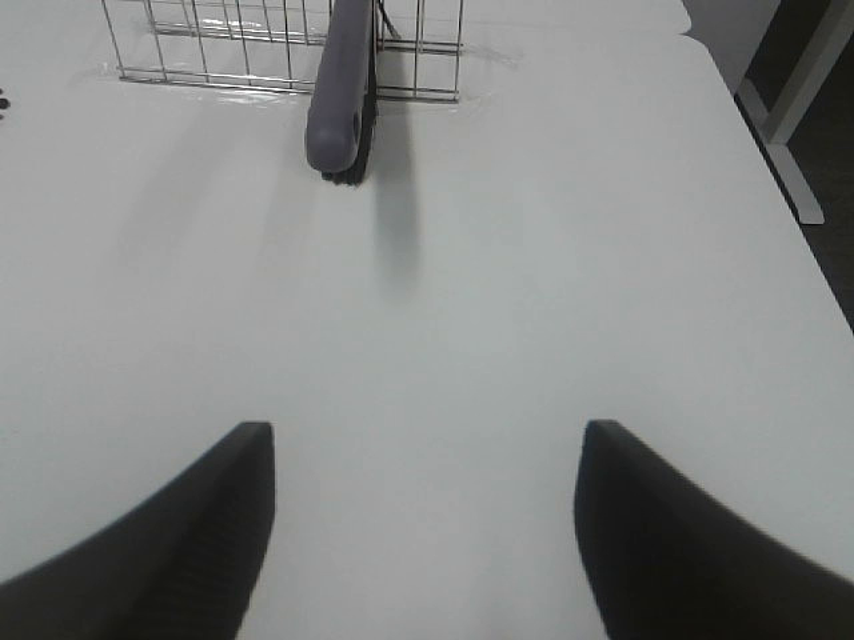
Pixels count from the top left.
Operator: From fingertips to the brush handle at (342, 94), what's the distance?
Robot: 30.0 centimeters.
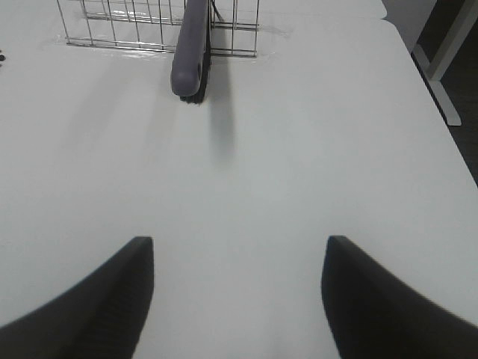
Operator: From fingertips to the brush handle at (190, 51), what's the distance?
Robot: 30.1 centimeters.
